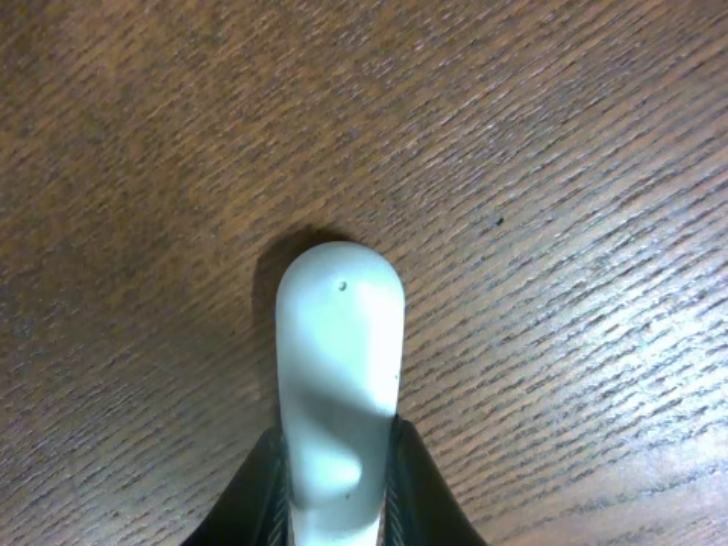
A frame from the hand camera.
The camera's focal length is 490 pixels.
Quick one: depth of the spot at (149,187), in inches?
Looks like 3.2 inches.
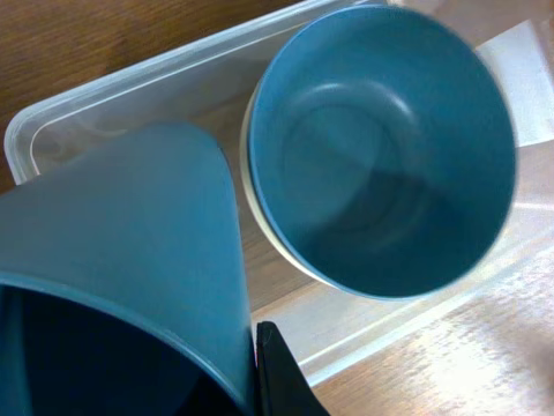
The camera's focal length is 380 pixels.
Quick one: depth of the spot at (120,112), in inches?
Looks like 8.1 inches.
